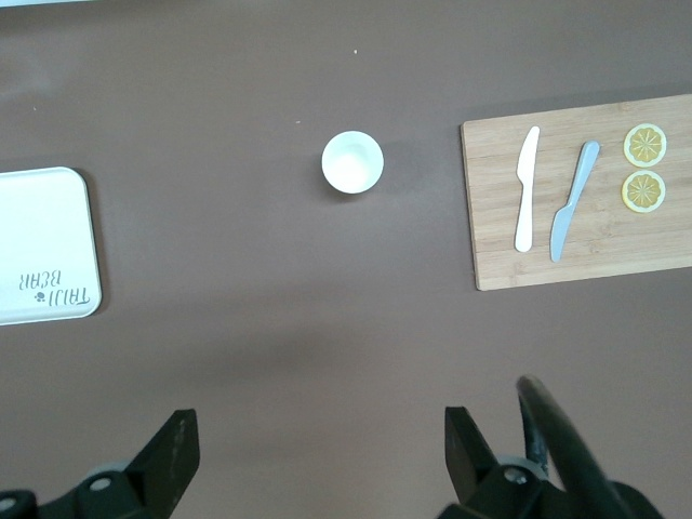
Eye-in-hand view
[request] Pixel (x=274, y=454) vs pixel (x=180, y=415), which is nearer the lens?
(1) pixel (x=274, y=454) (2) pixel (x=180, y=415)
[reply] 2
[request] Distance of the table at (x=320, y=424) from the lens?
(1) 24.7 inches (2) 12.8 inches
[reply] 1
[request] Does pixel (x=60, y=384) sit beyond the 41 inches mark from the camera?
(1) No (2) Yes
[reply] 1
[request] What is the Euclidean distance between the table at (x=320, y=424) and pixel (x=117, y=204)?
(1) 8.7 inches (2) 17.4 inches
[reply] 2
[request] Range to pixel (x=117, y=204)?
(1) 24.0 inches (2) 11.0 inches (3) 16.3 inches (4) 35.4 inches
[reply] 1
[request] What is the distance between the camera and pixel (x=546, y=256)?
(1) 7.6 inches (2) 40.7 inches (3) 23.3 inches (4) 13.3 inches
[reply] 3
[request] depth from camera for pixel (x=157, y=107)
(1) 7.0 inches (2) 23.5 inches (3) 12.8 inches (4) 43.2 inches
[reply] 2
